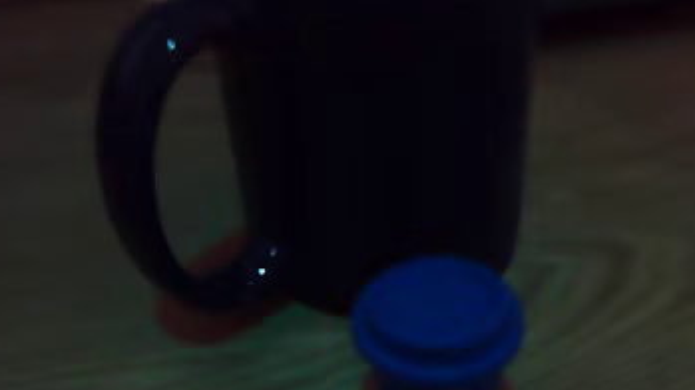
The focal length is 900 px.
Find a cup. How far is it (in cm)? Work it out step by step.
Position in the image: (439, 321)
Endpoints: (378, 380), (522, 334)
Size in the image = √((522 − 378)² + (380 − 334)²) = 151 px
Physical size ≈ 3.1 cm
Distance = focal length × physical size ÷ size in the image = 900 × 3.1 ÷ 151 = 18.5 cm
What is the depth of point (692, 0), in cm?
36.4
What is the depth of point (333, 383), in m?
0.228
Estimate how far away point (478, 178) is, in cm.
22.5
